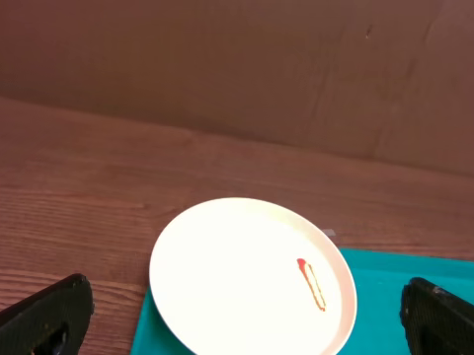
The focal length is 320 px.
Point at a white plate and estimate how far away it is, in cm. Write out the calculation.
Location: (240, 302)
Edge pixels: (150, 277), (350, 275)
Size in the image = √((350 - 150)² + (277 - 275)²) = 200 px
Real size ≈ 18.2 cm
Distance from the camera = focal length · real size / size in the image = 320 · 18.2 / 200 = 29.1 cm
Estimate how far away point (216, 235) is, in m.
0.330
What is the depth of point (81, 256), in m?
0.300
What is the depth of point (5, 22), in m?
0.505
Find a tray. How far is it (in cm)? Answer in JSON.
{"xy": [382, 270], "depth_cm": 36.2}
